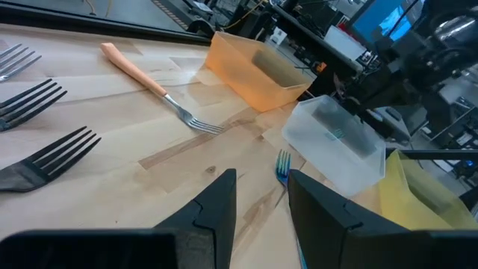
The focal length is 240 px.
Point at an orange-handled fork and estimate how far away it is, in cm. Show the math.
Position in the image: (115, 56)
Edge pixels: (100, 46), (214, 134)
Size in pixels = √((214 - 100)² + (134 - 46)²) = 144 px
Real size ≈ 19.5 cm
Distance = focal length · real size / size in pixels = 240 · 19.5 / 144 = 32.5 cm
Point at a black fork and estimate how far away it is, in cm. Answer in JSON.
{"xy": [25, 103], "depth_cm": 20.4}
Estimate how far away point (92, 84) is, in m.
0.28
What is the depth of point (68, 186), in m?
0.18
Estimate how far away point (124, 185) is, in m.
0.21
